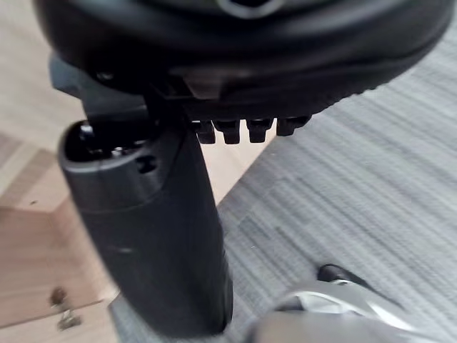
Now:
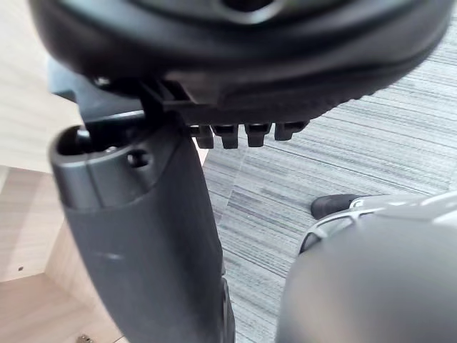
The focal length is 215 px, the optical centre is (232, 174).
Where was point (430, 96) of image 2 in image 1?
out of view
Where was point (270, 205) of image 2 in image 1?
[278, 246]
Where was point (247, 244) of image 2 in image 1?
[240, 273]
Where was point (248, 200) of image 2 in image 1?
[259, 231]
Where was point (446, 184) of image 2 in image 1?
out of view
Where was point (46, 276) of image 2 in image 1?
[53, 216]
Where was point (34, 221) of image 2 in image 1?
hidden
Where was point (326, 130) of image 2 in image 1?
[366, 198]
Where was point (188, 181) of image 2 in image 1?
on the gripper
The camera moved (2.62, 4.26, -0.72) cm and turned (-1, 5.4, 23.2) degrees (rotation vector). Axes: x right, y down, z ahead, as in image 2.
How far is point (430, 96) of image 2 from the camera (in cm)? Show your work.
Match in image 1: out of view, so can't triangulate
Depth ≈ 50.2 cm
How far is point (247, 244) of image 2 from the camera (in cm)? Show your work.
Match in image 1: (240, 273)
Lens distortion: small
With the camera's turn undone = (240, 273) rotated by (1, -5.4, -23.2) degrees = (257, 261)
Shift in y = 261 − 244 = 17 px
Pixels from centre = 261 − 174 = 87 px
Depth = (focal length × move down − pixels from centre × move ahead) ÷ shift = (215 × 4.26 − 87 × (-0.72)) ÷ 17 = (915.9 − (-62.64)) ÷ 17 = 978.54 ÷ 17 = 57.6 cm
